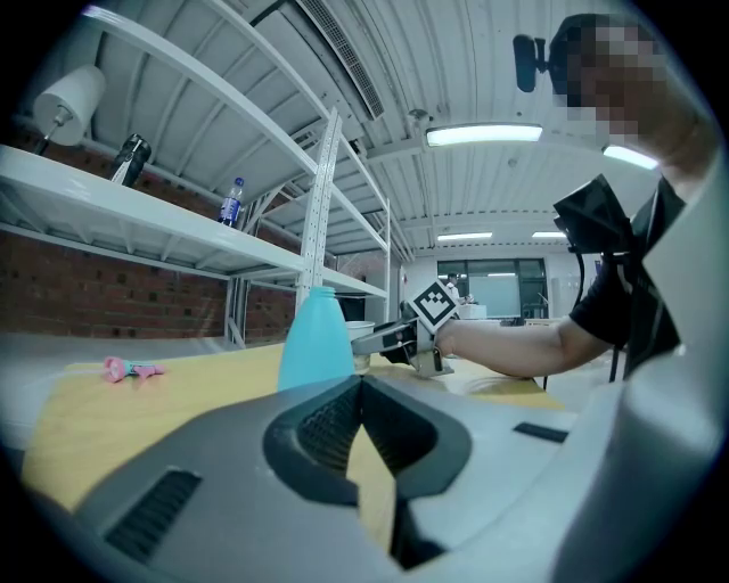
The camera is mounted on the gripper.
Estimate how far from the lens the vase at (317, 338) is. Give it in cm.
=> About 14.5 centimeters
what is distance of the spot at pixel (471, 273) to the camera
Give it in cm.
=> About 468.5 centimeters
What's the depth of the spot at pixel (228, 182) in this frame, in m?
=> About 0.638 meters
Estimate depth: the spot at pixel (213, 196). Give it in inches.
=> About 26.6 inches
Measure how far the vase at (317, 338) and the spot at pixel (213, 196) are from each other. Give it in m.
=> About 1.079 meters
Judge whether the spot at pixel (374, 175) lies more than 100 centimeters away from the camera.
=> Yes
